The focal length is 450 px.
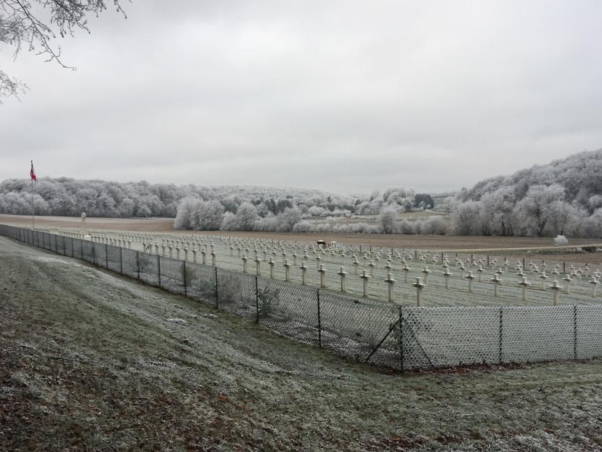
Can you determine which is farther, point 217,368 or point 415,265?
point 415,265

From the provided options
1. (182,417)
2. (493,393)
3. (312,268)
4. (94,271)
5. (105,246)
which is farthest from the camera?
(312,268)

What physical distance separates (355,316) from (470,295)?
11.5m

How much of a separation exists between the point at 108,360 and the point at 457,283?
19988 millimetres

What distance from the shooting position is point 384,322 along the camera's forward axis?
879 cm

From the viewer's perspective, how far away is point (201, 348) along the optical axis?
8417 millimetres

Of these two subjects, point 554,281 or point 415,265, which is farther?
point 415,265

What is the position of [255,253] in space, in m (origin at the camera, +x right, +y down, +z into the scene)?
(-2.98, 1.84, 29.57)

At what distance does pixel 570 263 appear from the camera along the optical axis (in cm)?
3388

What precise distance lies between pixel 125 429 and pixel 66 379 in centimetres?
149

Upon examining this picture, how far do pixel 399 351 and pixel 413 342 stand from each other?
12.6 inches

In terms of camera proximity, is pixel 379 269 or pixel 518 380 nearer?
pixel 518 380

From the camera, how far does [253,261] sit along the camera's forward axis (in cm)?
2900

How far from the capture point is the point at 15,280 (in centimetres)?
1270

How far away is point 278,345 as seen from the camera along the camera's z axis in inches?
381

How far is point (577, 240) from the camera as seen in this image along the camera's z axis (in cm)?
5446

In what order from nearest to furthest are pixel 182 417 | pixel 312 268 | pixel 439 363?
pixel 182 417
pixel 439 363
pixel 312 268

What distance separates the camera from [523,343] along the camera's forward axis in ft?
32.0

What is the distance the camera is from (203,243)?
145 ft

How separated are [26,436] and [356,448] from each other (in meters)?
3.36

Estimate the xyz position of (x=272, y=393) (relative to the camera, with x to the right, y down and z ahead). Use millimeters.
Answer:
(-421, 2447, 6485)

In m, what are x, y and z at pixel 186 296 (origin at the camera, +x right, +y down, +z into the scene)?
(-3.91, 2.40, 15.16)

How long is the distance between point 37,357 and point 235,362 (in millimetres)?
3071
